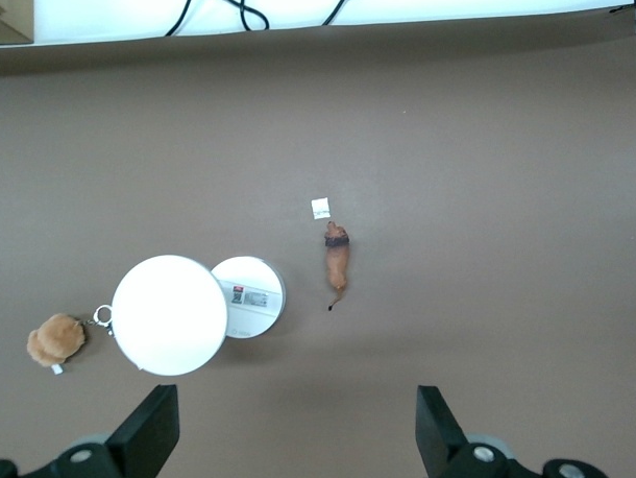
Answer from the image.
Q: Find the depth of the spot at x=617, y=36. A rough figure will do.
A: 60 centimetres
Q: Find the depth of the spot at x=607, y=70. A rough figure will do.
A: 60 centimetres
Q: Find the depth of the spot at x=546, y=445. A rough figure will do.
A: 58 centimetres
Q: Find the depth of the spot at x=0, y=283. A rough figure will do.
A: 63 centimetres
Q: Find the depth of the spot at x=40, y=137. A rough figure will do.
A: 64 centimetres
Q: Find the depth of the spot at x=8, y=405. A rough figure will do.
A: 62 centimetres
